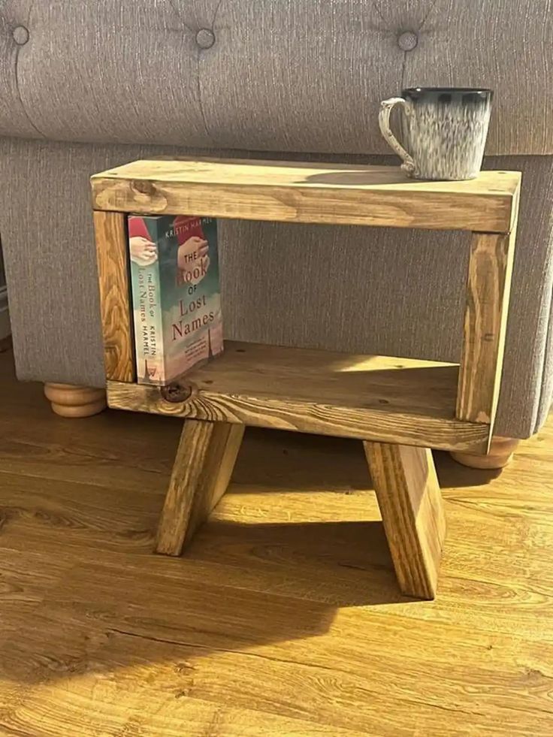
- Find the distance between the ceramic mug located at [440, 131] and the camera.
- 4.9 feet
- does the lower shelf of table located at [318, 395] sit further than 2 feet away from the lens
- Yes
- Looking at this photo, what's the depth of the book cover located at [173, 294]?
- 5.4 feet
